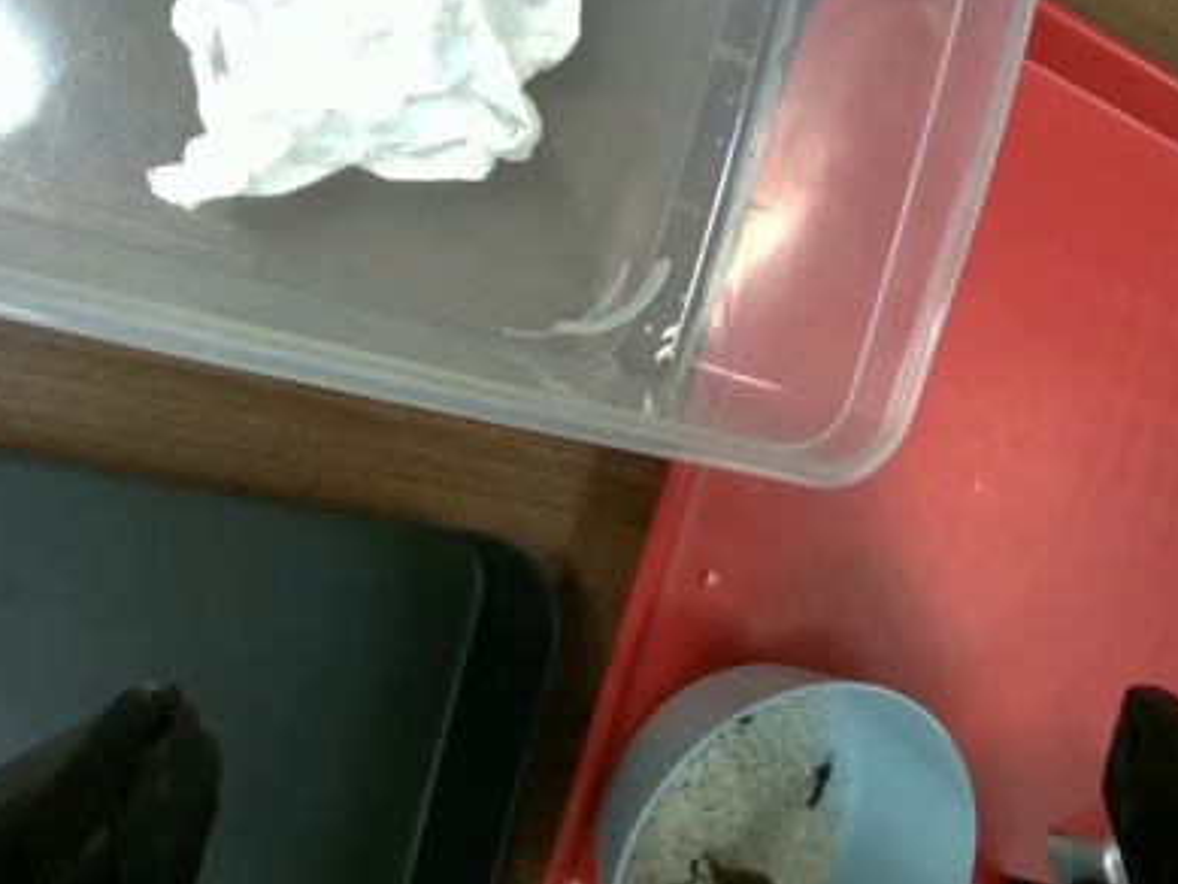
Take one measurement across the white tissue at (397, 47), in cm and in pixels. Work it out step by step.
Physical size ≈ 8.6 cm
Edges: (174, 29), (554, 61)
Size in pixels = √((554 − 174)² + (61 − 29)²) = 381 px
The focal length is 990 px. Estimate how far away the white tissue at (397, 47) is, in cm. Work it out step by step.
Distance = focal length × physical size / size in pixels = 990 × 8.6 / 381 = 22.3 cm
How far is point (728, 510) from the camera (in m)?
0.306
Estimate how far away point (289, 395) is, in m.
0.253
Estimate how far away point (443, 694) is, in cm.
27.6
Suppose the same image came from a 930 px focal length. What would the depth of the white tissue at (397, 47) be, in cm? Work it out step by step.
Distance = focal length × physical size / size in pixels = 930 × 8.6 / 381 = 21.0 cm
